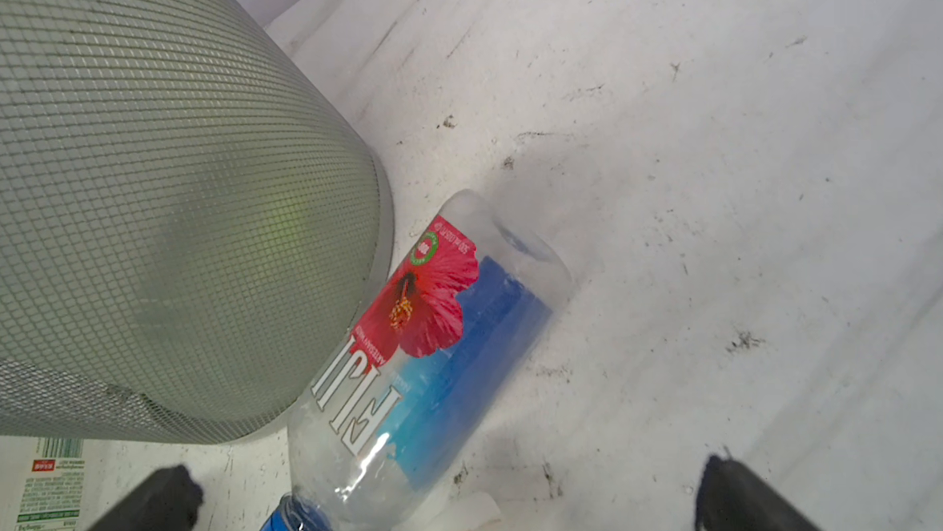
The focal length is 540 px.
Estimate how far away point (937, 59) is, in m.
0.232
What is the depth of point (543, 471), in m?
0.239
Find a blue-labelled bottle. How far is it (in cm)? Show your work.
Position in the image: (388, 413)
Opposite edges: (331, 358), (459, 451)
Size in pixels = √((459 - 331)² + (451 - 358)²) = 158 px
Actual size ≈ 6.7 cm
Distance from the camera = focal length · actual size / size in pixels = 540 · 6.7 / 158 = 22.9 cm
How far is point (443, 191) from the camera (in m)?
0.330
